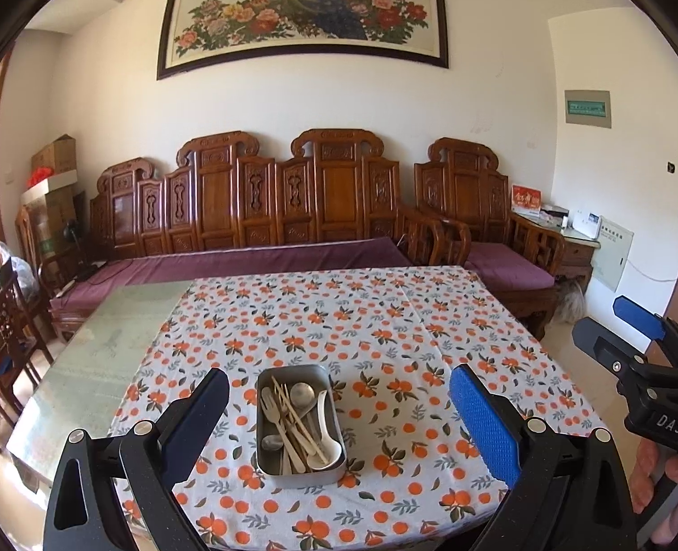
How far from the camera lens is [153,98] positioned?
118.4cm

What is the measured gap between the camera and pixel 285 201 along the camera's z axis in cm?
149.3

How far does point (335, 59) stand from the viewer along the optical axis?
49.45 inches

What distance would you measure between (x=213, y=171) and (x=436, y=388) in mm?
1548

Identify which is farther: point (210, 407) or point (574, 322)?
point (574, 322)

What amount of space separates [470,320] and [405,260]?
65.8cm

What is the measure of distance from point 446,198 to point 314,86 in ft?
3.427

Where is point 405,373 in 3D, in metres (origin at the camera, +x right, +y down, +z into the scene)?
(0.135, 0.198, 0.520)

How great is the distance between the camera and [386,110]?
141.4 cm

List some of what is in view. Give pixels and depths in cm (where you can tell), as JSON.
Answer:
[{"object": "bare glass tabletop", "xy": [94, 359]}, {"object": "orange-patterned tablecloth", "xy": [385, 327], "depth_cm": 66.4}]

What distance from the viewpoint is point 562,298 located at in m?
1.433

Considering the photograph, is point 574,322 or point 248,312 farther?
point 574,322

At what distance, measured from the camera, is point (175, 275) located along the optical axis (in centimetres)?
118.2

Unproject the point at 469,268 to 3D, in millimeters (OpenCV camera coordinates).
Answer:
(604, -39, 1174)

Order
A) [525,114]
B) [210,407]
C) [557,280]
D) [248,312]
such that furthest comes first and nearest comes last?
[525,114]
[557,280]
[248,312]
[210,407]

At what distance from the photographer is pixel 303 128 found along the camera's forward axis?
56.08 inches

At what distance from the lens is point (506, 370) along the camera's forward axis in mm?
502

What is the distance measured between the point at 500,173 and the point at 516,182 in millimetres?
214
